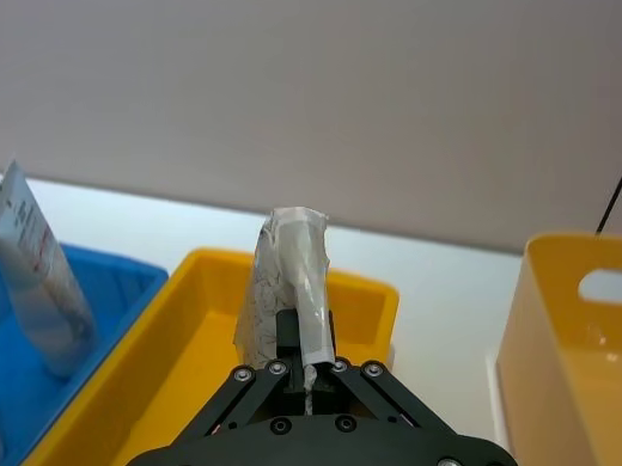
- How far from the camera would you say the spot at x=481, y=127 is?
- 46.3 cm.
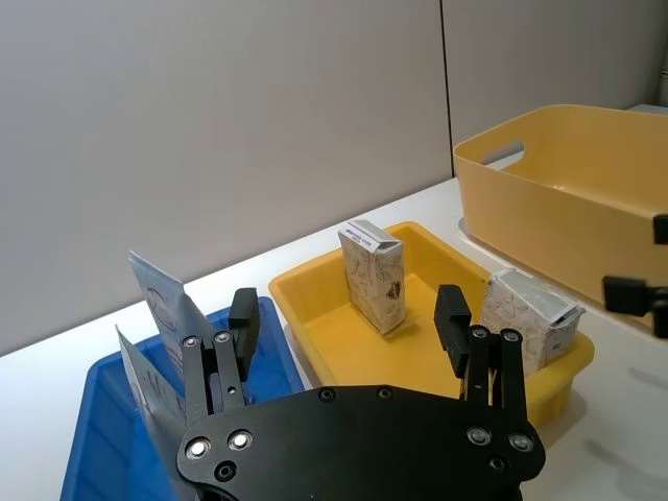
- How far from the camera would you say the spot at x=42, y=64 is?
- 40.2 cm.
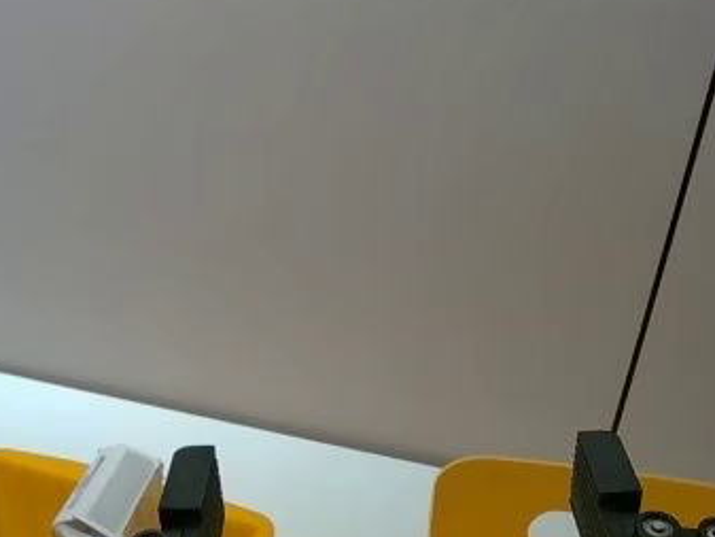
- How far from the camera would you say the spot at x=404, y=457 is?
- 62.2 cm.
